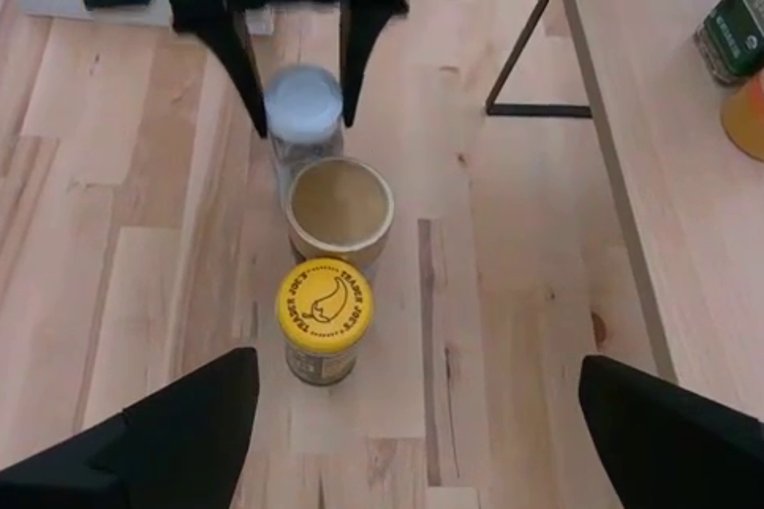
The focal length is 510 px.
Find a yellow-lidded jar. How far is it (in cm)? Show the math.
Position in the image: (325, 297)
Endpoints: (279, 321), (370, 321)
Span in pixels = 370 - 279 = 91 px
Actual span ≈ 4.5 cm
Distance from the camera = focal length · actual span / span in pixels = 510 · 4.5 / 91 = 25.2 cm
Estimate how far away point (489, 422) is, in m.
0.353
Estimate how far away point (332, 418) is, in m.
0.344
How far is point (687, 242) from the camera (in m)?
0.246
